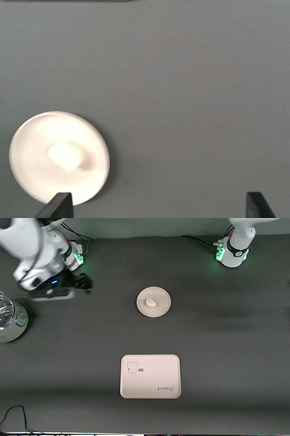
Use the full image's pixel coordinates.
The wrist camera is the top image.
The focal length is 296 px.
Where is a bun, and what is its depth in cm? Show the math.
Location: (65, 156)
Opposite edges: (54, 144), (79, 165)
Size in the image = sqrt((79 - 54)^2 + (165 - 144)^2) = 33 px
True size ≈ 6.4 cm
Distance = focal length * true size / size in the image = 296 * 6.4 / 33 = 57.4 cm
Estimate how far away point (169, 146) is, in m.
0.59
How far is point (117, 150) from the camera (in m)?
0.60
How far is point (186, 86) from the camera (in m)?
0.56
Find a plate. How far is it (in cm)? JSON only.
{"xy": [27, 177], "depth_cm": 60.1}
